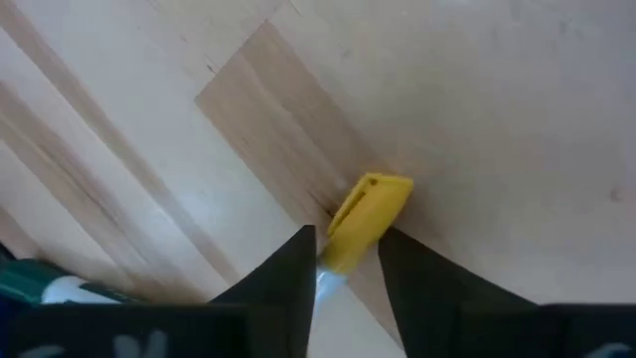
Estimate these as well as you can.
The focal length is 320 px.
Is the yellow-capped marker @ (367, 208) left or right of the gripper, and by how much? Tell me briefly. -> Around 0.3 cm to the right.
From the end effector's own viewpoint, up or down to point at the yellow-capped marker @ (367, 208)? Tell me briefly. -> Up, toward the yellow-capped marker @ (367, 208).
